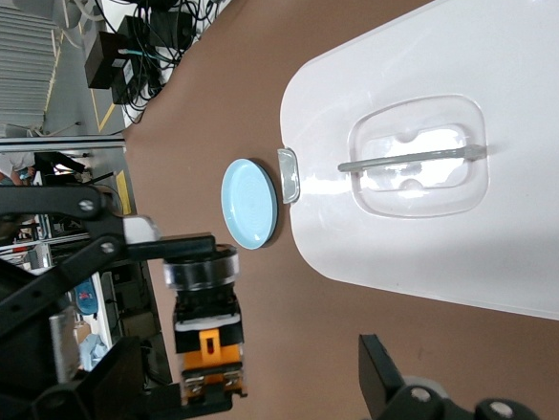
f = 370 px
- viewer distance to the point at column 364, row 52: 33.0 centimetres
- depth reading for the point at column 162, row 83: 101.3 centimetres
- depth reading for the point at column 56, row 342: 18.7 centimetres
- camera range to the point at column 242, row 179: 76.8 centimetres
